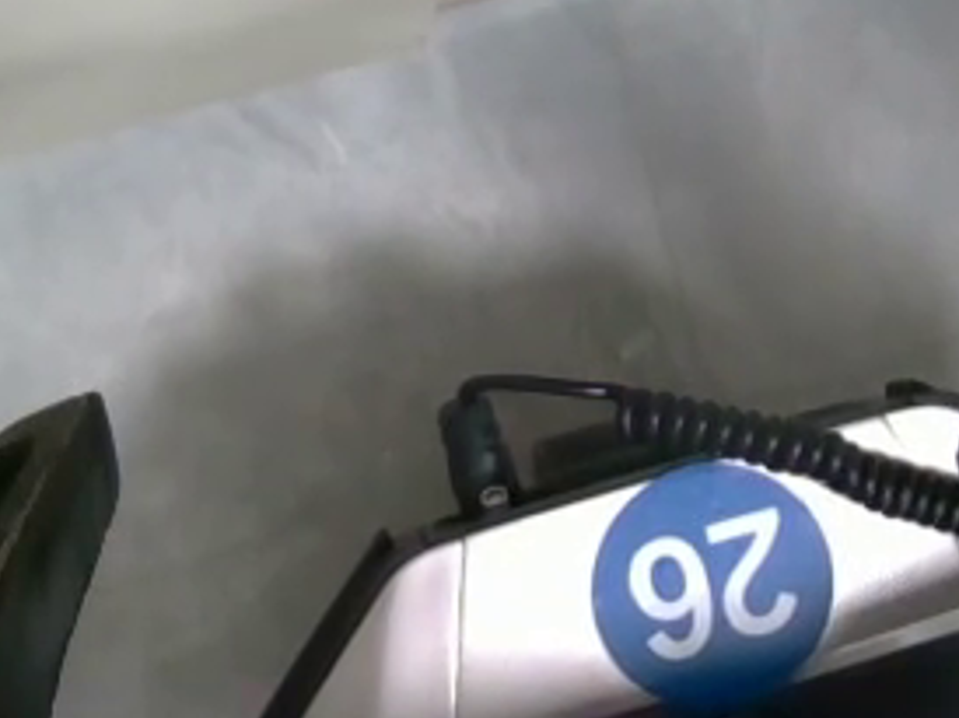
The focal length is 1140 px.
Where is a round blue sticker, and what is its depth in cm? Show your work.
Location: (712, 576)
Endpoints: (625, 675), (798, 501)
Size in the image = √((798 − 625)² + (675 − 501)²) = 245 px
Actual size ≈ 9.5 cm
Depth = focal length × actual size ÷ size in the image = 1140 × 9.5 ÷ 245 = 44.2 cm
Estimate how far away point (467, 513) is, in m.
0.465
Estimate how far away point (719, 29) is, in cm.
65.2
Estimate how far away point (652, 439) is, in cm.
44.6
